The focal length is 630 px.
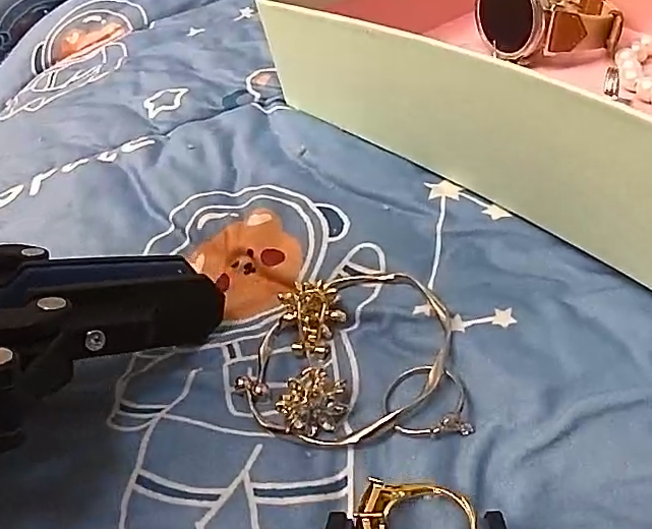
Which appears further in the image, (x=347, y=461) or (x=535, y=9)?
(x=535, y=9)

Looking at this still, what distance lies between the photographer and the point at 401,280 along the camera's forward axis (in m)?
0.168

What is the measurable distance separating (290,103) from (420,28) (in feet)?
0.260

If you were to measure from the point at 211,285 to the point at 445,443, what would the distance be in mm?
72

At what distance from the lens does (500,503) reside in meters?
0.118

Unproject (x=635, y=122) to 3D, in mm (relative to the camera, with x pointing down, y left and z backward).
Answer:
(-33, -65, -122)

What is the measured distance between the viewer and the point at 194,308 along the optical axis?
0.528ft

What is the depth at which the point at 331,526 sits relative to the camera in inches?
4.29

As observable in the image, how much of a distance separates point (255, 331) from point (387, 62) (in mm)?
89

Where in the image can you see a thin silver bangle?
(413, 362)

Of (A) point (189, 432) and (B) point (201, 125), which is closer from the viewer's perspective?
(A) point (189, 432)

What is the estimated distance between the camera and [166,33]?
1.087ft

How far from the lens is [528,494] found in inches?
4.65

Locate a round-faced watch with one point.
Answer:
(513,12)

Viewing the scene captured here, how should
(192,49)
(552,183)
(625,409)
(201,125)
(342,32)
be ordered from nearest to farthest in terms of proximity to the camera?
(625,409) < (552,183) < (342,32) < (201,125) < (192,49)

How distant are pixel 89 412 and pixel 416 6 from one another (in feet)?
0.732

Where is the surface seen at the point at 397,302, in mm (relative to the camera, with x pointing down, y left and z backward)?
(10, -19, -163)

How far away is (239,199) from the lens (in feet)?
0.689

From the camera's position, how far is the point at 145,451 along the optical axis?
14.2 centimetres
